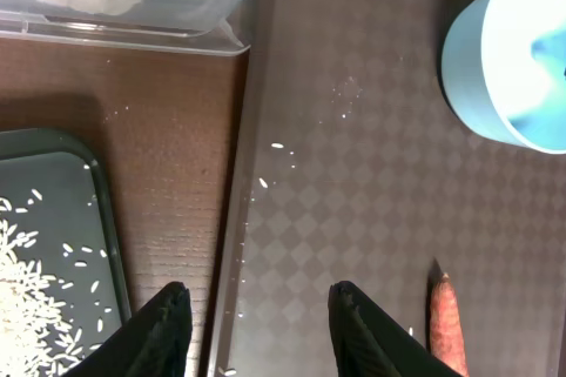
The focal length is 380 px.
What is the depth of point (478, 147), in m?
0.274
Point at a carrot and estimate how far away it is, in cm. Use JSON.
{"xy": [447, 342], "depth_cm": 24.5}
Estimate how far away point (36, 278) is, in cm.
19.1
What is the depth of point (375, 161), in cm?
24.9
